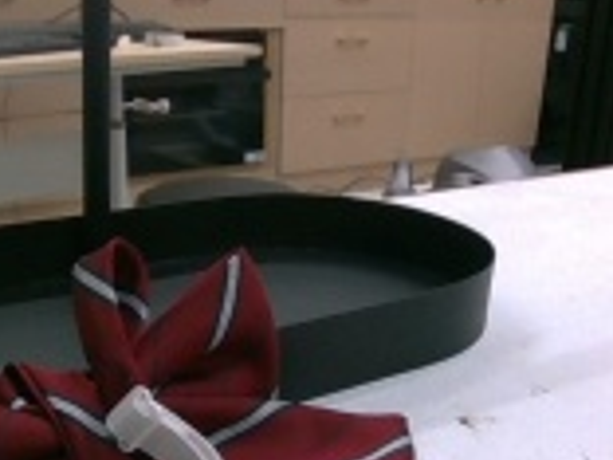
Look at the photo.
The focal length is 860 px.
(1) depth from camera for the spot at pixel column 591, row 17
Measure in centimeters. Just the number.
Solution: 154.0
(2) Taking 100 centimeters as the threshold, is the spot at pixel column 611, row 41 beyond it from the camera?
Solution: Yes.
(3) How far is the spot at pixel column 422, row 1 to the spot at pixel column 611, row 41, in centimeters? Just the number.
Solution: 190.0
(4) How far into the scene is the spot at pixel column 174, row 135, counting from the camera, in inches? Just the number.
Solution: 117.4
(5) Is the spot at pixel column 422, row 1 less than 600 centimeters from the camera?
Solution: Yes.
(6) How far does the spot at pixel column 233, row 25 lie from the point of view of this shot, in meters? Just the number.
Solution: 2.896
